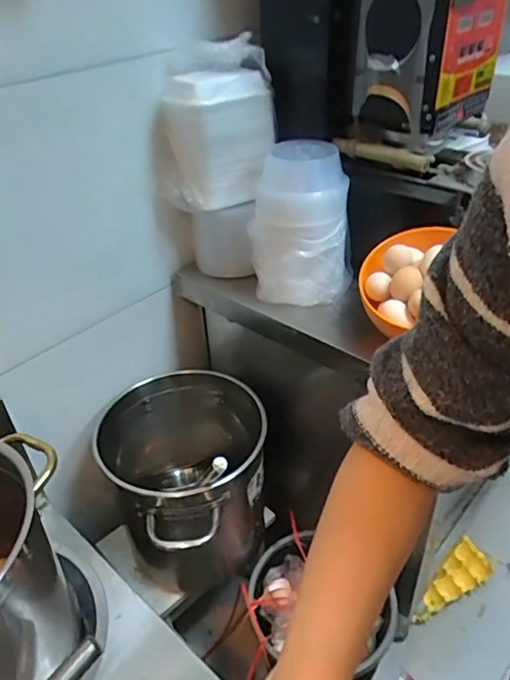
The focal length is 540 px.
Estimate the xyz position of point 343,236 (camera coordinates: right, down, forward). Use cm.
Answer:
(14.9, -17.4, 90.4)

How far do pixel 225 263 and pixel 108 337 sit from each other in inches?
10.77

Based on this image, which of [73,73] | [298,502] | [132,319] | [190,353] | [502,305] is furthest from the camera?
[298,502]

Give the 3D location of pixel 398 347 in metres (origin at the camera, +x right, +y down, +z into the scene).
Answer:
(0.103, 0.006, 0.385)

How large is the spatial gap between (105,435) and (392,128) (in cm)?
80.2

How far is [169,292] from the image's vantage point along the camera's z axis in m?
1.093

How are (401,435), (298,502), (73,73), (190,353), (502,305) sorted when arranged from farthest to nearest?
(298,502) > (190,353) > (73,73) > (401,435) > (502,305)

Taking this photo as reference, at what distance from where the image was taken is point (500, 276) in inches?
10.94

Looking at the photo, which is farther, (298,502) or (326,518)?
(298,502)

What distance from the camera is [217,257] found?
3.264 ft

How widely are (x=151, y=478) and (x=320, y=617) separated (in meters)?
0.949

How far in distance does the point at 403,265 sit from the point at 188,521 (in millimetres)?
522

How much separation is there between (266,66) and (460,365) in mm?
793

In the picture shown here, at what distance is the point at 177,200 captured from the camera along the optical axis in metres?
0.956

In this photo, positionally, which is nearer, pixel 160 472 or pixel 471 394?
pixel 471 394

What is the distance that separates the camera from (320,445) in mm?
1272

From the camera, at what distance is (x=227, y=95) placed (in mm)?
856

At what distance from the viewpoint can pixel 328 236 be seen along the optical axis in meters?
0.870

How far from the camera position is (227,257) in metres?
1.001

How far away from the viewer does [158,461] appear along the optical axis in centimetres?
119.7

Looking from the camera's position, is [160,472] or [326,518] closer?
[326,518]

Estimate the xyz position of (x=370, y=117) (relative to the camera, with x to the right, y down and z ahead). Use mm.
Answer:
(197, -380, 914)

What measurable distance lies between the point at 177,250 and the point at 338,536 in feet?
2.532
